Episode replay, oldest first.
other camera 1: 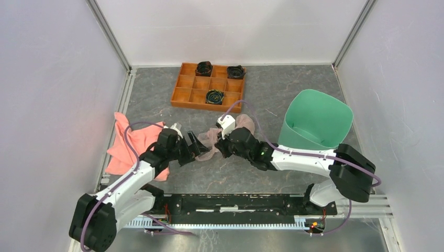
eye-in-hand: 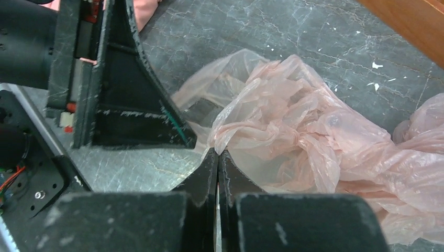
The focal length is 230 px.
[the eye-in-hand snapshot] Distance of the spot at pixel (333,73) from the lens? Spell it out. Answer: Two hundred sixty-one millimetres.
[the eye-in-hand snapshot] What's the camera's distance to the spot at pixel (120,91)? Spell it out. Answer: One hundred forty-two millimetres.
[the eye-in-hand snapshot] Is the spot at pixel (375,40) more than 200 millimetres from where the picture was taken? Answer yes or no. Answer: Yes.
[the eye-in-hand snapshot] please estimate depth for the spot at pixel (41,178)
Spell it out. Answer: Two hundred ninety-nine millimetres.
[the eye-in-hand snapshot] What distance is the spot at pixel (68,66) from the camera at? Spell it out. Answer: One hundred thirty-six millimetres.
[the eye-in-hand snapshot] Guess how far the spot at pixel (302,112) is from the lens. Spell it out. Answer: Two hundred twelve millimetres.
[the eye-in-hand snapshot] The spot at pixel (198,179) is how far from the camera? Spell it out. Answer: Ninety millimetres.
